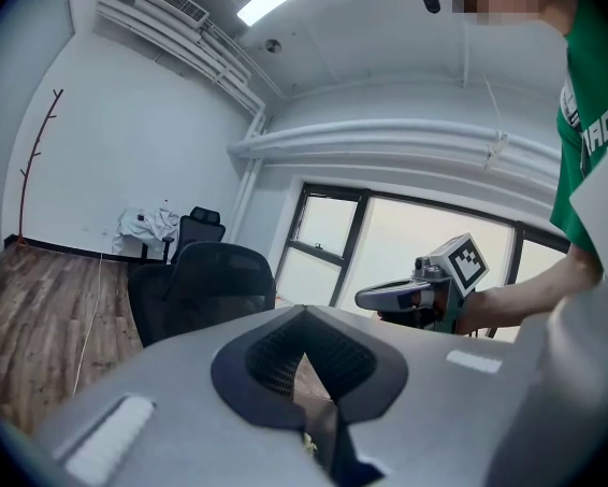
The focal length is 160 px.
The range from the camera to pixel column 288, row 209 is 209 cm.
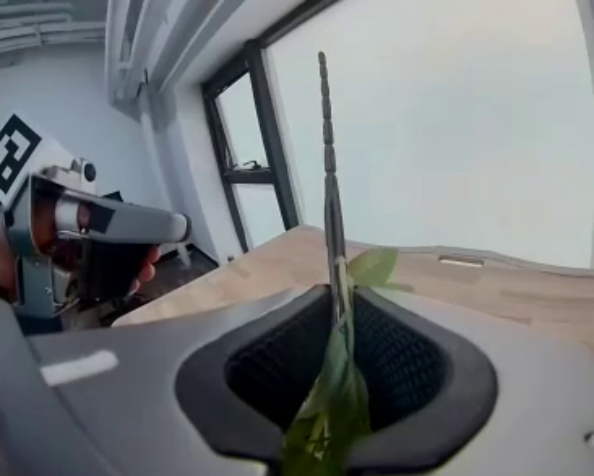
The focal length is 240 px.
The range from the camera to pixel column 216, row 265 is 262 cm.
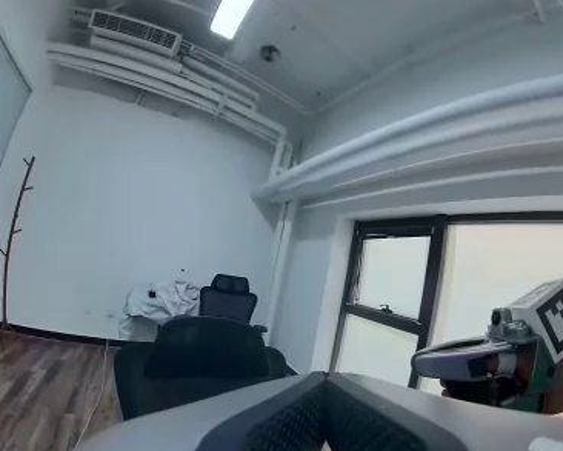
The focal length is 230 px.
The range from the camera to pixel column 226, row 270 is 260 cm.
